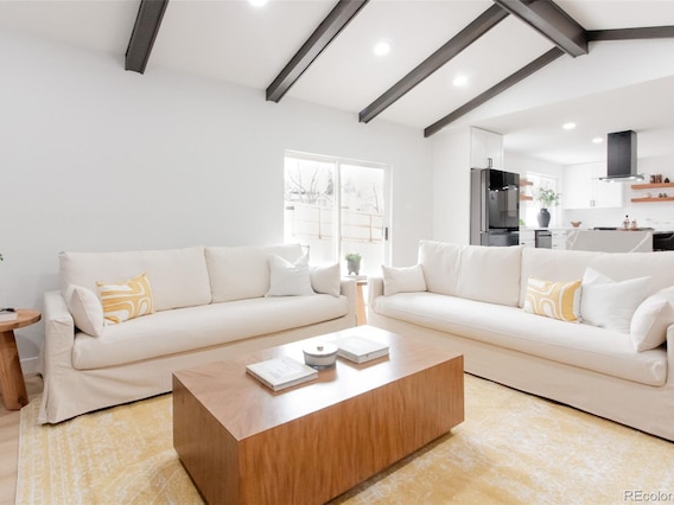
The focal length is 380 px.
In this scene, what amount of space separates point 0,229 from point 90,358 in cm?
135

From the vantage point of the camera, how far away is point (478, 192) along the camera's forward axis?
505 cm

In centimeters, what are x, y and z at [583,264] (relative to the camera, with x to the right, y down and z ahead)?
(164, 8, 263)

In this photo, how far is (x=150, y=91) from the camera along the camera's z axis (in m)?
3.16

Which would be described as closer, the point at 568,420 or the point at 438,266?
the point at 568,420

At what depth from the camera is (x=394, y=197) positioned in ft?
16.6

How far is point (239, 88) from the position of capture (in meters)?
3.67

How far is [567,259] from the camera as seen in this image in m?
2.72

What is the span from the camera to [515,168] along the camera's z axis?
7004 millimetres

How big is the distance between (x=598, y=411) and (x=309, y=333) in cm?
188

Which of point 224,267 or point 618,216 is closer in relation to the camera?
point 224,267

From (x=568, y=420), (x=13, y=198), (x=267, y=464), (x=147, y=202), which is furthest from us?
(x=147, y=202)

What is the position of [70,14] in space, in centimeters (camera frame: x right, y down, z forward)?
(-184, -165, 255)

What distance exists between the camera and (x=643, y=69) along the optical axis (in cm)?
347

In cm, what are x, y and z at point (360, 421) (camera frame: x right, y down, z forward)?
(9, 65, 147)

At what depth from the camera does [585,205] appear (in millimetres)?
7907

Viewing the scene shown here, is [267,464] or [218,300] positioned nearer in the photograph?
[267,464]

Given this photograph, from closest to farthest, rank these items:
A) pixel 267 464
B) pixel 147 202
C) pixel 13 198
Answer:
1. pixel 267 464
2. pixel 13 198
3. pixel 147 202

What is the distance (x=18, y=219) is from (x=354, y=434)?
9.10ft

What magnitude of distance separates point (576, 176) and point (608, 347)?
7.23m

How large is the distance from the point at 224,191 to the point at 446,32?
8.14 ft

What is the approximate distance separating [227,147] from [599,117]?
4284mm

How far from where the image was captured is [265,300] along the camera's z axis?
3.09 meters
